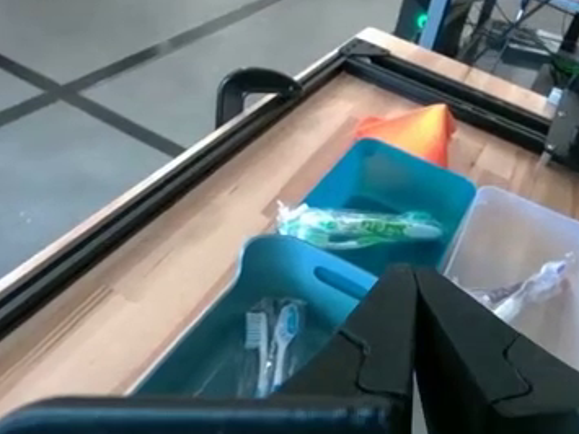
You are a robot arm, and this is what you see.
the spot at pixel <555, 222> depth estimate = 0.48 m
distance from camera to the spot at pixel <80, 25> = 2.57 m
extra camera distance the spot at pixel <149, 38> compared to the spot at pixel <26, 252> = 1.02 m
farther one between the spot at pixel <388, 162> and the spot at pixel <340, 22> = The spot at pixel <340, 22>
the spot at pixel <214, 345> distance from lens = 0.39 m
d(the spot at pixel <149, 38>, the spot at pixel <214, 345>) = 2.44 m
